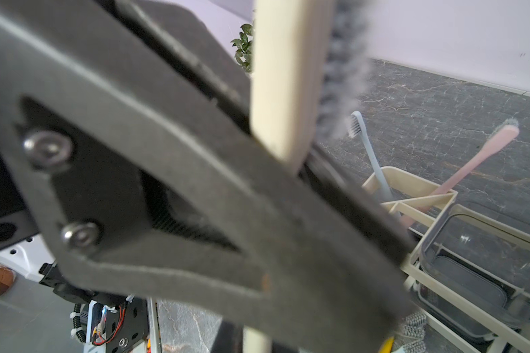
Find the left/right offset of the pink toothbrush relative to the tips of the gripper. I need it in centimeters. right: 18.4 cm
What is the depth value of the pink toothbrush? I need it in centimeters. 16.4 cm
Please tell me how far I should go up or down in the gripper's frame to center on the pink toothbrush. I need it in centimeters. up: 4.4 cm
